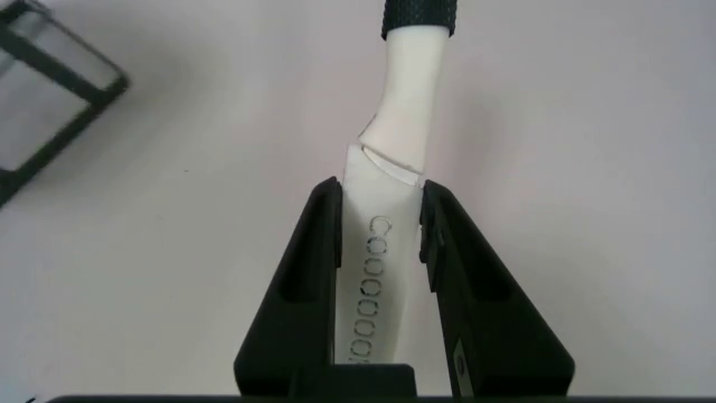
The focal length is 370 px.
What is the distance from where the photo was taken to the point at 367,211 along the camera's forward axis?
0.379 feet

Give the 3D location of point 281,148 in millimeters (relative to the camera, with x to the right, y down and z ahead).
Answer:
(-44, -32, 217)

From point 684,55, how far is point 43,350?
1.354 ft

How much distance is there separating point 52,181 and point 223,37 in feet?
0.446

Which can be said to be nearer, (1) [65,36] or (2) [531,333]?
(2) [531,333]

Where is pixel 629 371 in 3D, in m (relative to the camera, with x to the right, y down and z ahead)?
(0.140, 0.086, 0.184)

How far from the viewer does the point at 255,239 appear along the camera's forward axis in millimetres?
204

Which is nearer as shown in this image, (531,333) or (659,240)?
(531,333)

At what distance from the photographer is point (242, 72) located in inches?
9.06

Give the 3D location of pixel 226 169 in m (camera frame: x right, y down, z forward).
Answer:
(-0.076, -0.019, 0.214)

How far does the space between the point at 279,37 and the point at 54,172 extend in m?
0.160

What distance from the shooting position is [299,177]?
21.2cm

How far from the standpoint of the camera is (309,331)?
6.8 cm

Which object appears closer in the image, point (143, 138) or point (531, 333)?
point (531, 333)

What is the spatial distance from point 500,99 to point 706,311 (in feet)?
0.517

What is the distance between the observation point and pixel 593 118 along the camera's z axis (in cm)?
21.7

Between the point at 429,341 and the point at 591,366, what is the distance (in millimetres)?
85

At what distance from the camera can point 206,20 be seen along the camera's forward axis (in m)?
0.241

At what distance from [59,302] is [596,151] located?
316mm

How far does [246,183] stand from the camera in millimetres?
212

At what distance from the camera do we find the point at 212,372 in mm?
188
